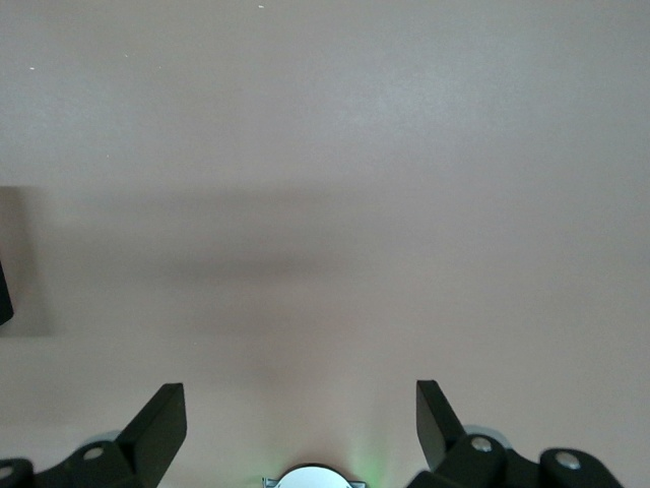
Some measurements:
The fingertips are 44 centimetres off the table.
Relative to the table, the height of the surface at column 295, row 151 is 0 centimetres.
